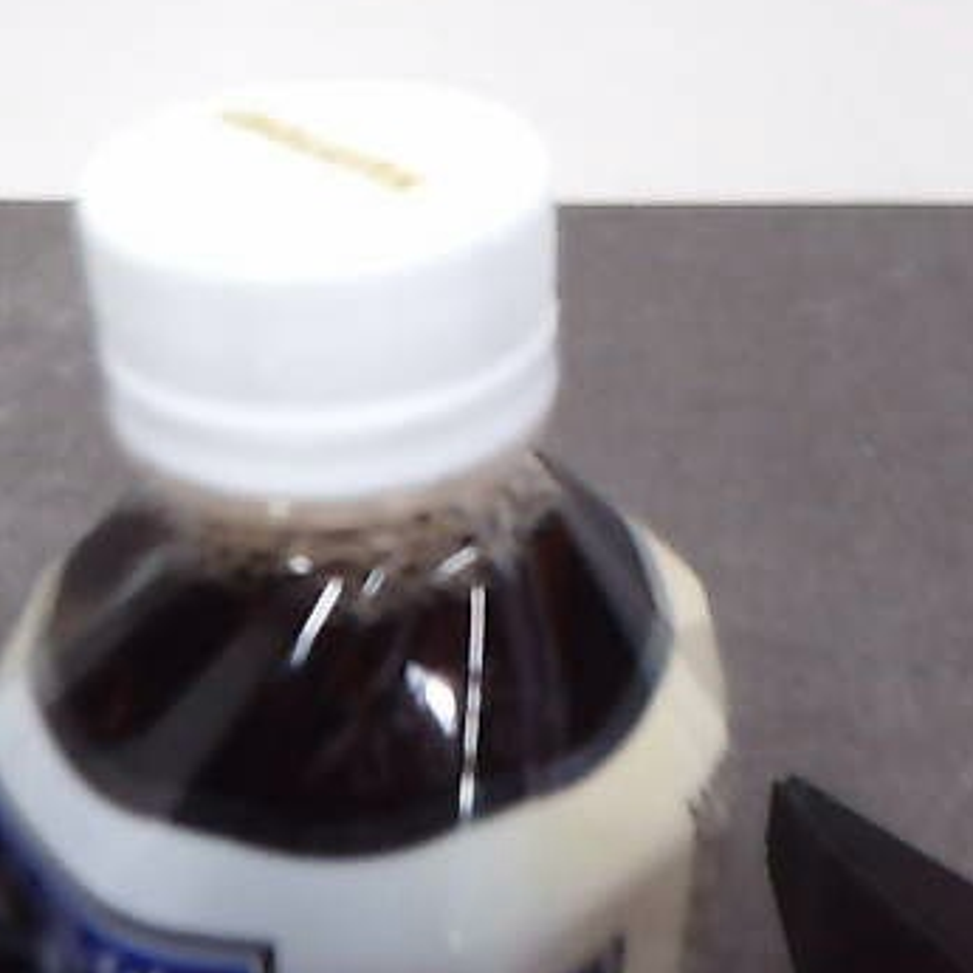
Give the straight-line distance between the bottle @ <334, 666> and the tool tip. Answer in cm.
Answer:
4.4 cm.
